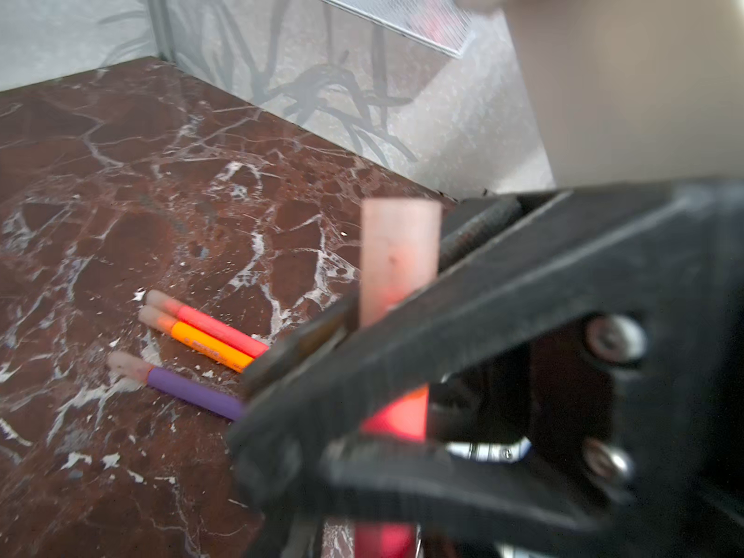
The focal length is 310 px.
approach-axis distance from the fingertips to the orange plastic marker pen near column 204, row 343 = 6.8 inches
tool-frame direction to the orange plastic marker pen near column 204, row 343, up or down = down
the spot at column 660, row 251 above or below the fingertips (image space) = above
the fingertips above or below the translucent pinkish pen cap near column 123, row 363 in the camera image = below
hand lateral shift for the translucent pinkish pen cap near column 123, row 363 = left 8.1 inches
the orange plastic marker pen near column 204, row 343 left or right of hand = left
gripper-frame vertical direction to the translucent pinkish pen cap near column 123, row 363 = down
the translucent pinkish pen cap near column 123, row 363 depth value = 10.3 inches
